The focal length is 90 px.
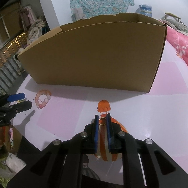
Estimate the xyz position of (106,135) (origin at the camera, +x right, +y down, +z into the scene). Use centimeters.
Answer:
(1.7, 5.8, 11.3)

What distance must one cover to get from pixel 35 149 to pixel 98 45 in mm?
207

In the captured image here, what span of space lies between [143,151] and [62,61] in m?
0.157

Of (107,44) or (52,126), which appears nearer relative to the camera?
(107,44)

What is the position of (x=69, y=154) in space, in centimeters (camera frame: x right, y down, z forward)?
(-2.0, 4.6, 5.5)

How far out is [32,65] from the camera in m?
0.163

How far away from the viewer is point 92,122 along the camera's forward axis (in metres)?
0.132

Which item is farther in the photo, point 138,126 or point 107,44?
point 138,126

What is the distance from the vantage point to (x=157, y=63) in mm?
84

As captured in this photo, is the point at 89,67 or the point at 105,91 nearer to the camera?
the point at 89,67

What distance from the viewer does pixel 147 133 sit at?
98mm

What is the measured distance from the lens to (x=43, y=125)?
150 mm

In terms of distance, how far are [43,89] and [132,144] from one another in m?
0.238

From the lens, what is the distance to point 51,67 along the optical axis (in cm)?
15.2

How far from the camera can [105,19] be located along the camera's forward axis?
0.212 m

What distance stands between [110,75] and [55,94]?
5.16 inches

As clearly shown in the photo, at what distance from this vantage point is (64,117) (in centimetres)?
15.0
